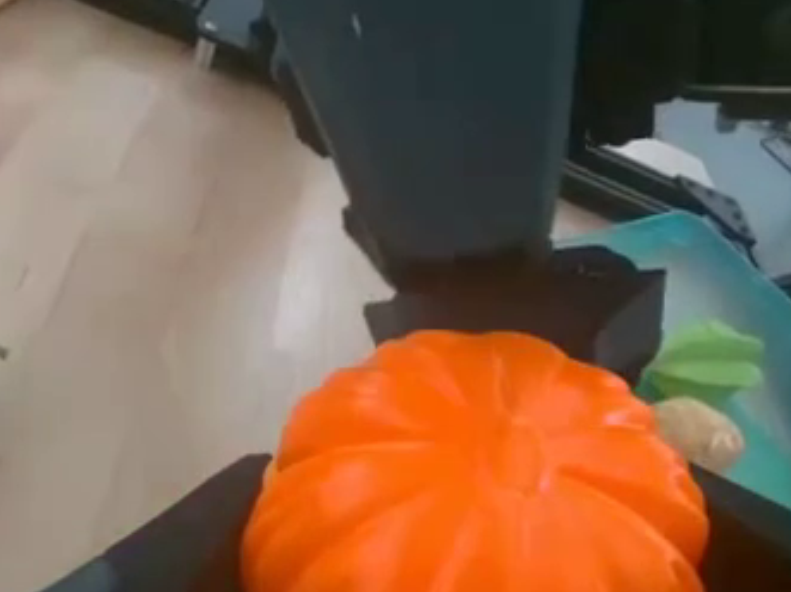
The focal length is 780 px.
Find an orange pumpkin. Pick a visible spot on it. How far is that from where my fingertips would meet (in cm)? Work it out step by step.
Where the fingertips would meet: at (451, 502), depth ≈ 10.9 cm
Orange pumpkin: at (479, 555), depth ≈ 7.7 cm
Forward = object depth − fingertip depth = 7.7 − 10.9 = -3.2 cm
Right of the fingertips ≈ 0.0 cm
Down from the fingertips ≈ 0.0 cm
Total distance = √(forward² + right² + down²) = √((-3.2)² + 0.0² + 0.0²) = 3.2 cm
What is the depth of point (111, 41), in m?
0.47
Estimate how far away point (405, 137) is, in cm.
10.1
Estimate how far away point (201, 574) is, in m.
0.07
